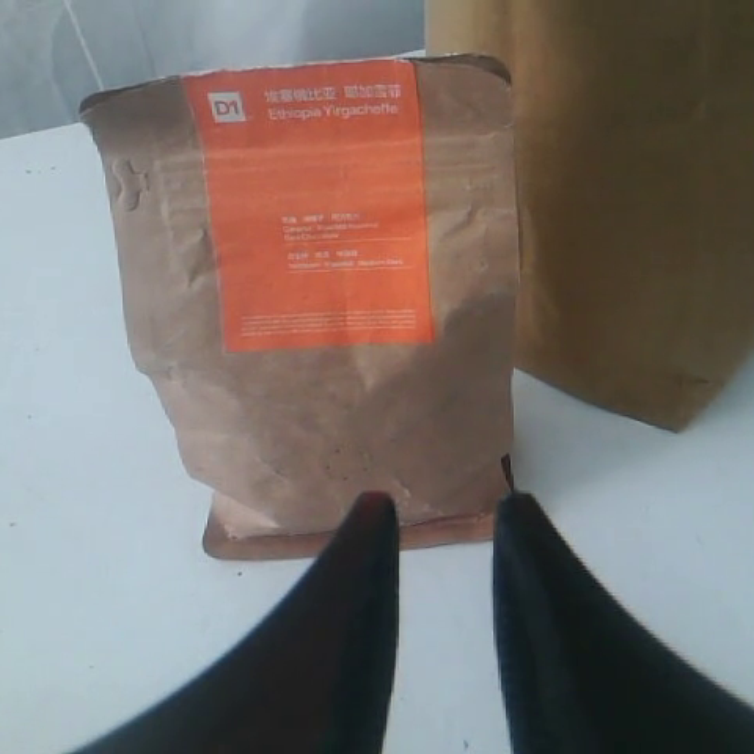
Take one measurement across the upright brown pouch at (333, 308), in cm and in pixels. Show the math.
True span ≈ 12.1 cm
Edges: (126, 324), (515, 294)
Apparent span = √((515 - 126)² + (324 - 294)²) = 390 px
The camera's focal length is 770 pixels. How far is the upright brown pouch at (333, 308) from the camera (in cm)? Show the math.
Depth = focal length · true span / apparent span = 770 · 12.1 / 390 = 23.9 cm
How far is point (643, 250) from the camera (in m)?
0.299
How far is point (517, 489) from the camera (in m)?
0.320
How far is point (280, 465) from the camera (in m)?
0.265
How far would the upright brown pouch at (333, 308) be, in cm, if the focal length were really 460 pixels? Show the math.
Depth = focal length · true span / apparent span = 460 · 12.1 / 390 = 14.3 cm
